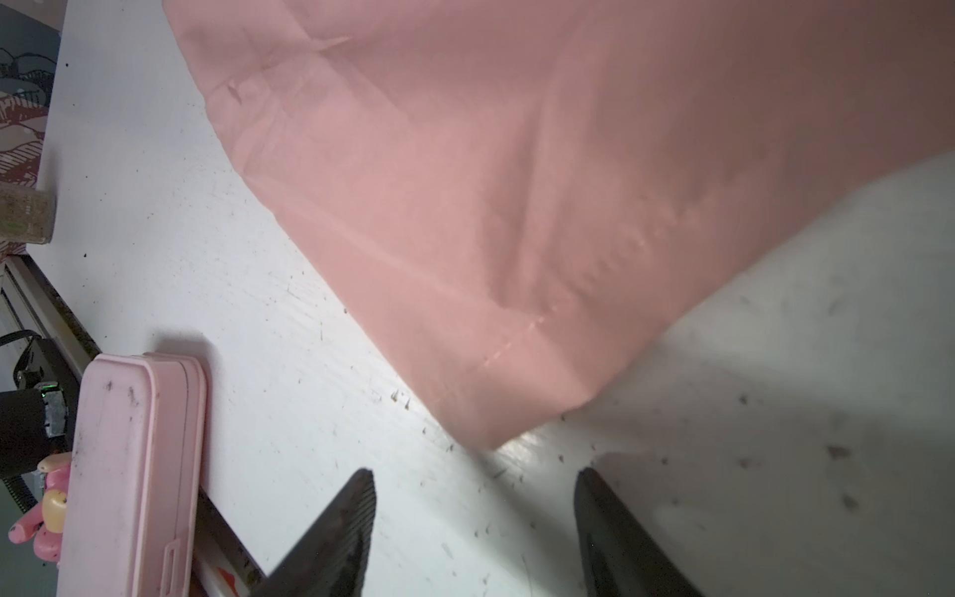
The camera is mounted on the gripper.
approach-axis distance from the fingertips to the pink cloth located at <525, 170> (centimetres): 3
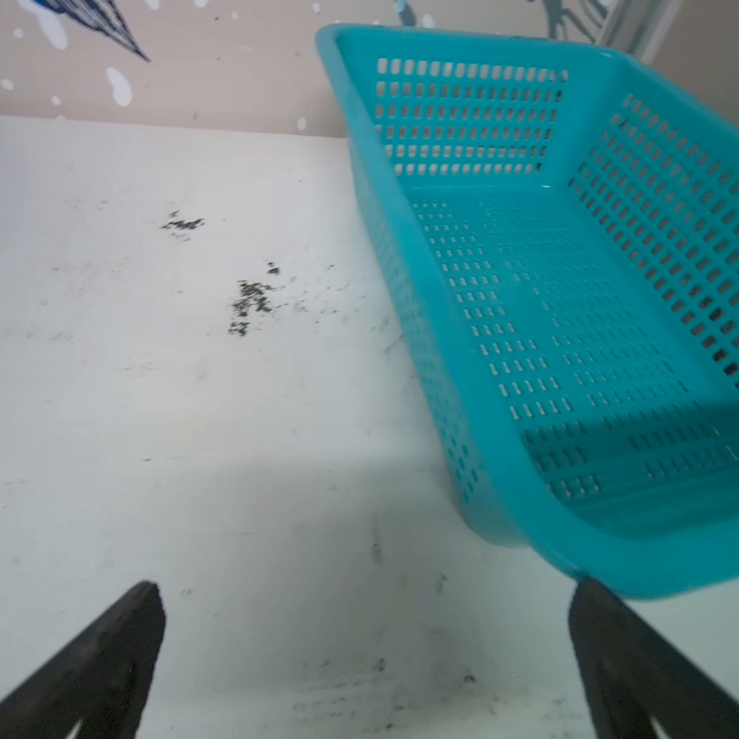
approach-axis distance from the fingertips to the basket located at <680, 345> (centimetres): 20
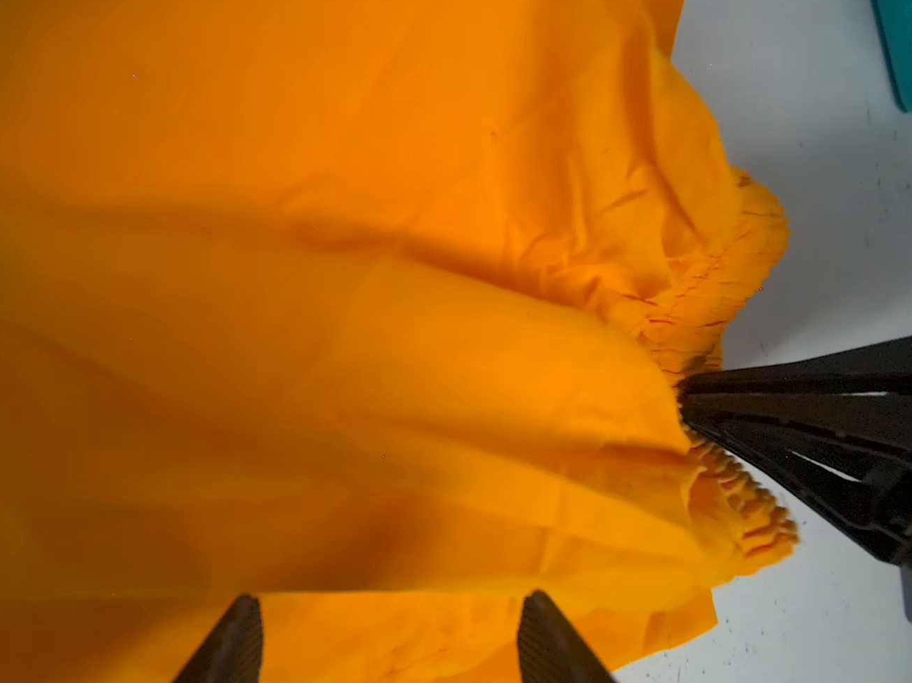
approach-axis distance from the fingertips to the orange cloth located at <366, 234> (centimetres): 8
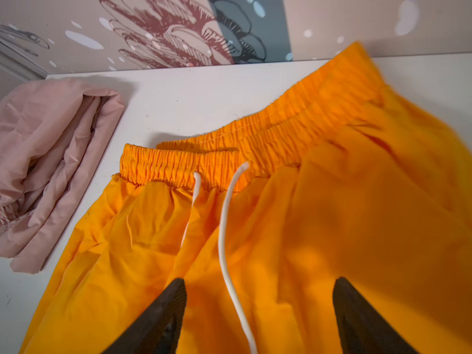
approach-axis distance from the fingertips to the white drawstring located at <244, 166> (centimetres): 10
